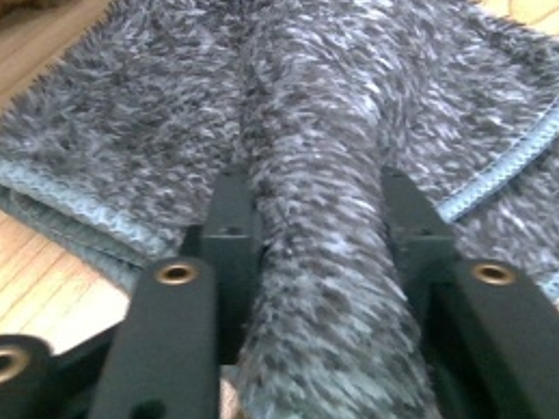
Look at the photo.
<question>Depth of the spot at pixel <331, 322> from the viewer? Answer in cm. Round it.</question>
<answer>7</answer>
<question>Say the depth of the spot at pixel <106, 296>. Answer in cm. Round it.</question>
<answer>11</answer>
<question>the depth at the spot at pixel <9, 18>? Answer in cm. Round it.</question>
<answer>15</answer>
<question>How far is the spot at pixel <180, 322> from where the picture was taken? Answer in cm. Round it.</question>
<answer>6</answer>
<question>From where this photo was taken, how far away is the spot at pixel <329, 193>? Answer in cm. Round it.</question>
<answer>8</answer>
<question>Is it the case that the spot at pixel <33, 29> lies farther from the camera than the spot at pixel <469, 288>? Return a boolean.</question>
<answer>true</answer>
